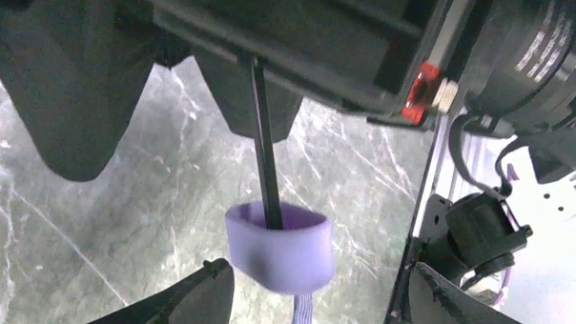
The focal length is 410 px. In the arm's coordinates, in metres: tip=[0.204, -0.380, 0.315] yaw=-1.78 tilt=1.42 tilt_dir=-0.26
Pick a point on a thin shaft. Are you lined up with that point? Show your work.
Thin shaft: pixel (263, 146)
Where the gripper would land if it went straight down: (320, 268)
Gap right in the picture ≈ -0.029 m
Gap up in the picture ≈ 0.034 m
Picture right, in the arm's axes = (cos(yaw), sin(yaw)) = (cos(-1.78), sin(-1.78)) = (-0.208, -0.978)
Picture up, in the arm's axes = (-sin(yaw), cos(yaw)) = (0.978, -0.208)
Move = gap right × picture right + gap up × picture up = -0.029 × (-0.208, -0.978) + 0.034 × (0.978, -0.208) = (0.039, 0.021) m
Goal = tip + move = (0.204, -0.380) + (0.039, 0.021) = (0.243, -0.359) m
Length of the move = √(0.039² + 0.021²) = 0.044 m
Lined up (within 0.02 m)? 0.044 ≥ 0.02, so no
